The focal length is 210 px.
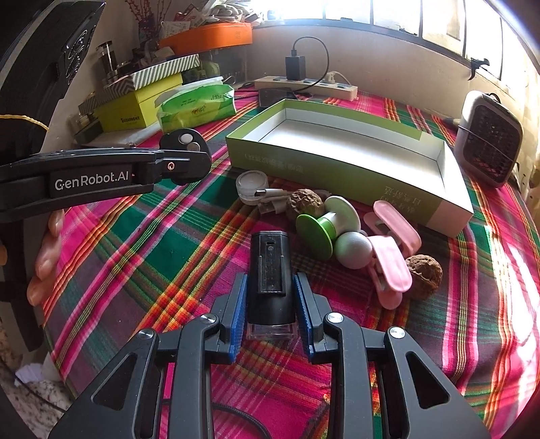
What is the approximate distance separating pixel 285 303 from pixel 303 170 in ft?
0.385

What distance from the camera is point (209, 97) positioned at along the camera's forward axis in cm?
29.9

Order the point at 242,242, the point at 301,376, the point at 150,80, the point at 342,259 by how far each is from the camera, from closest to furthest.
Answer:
the point at 301,376 → the point at 342,259 → the point at 242,242 → the point at 150,80

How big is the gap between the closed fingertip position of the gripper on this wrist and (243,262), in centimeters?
2.6

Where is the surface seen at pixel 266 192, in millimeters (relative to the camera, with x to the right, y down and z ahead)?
(-1, -27, 160)

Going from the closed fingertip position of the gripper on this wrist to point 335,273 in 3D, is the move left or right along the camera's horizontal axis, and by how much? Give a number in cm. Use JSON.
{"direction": "right", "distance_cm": 4.3}

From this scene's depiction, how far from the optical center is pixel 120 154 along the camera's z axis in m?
0.061

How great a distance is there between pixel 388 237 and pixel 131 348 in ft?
0.493

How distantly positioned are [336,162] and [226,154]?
5.45 inches

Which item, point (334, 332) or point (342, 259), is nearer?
point (334, 332)

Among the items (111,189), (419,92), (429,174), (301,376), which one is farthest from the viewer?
(419,92)

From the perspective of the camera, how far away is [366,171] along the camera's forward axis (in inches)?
5.69

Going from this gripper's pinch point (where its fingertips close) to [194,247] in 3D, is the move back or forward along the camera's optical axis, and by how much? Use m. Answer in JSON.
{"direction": "forward", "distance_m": 0.025}

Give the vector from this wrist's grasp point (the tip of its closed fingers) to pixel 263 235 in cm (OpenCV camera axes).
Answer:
(-0.4, -3.1, 0.0)

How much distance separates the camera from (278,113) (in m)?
0.263

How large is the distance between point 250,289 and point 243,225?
0.066 metres

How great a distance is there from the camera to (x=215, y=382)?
9.1cm

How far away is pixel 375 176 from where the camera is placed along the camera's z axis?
0.468 ft

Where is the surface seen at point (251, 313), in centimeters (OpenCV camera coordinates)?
(-0.9, 4.6, 10.3)

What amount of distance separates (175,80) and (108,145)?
0.228 meters

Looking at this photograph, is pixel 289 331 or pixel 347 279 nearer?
pixel 289 331

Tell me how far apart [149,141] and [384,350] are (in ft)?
1.339

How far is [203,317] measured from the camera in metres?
0.078

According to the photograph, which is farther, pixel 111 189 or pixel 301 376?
pixel 301 376

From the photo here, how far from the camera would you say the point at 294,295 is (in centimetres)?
10.7

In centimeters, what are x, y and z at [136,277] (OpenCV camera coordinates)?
(-10.5, 4.0, 13.9)

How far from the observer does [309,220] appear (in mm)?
124
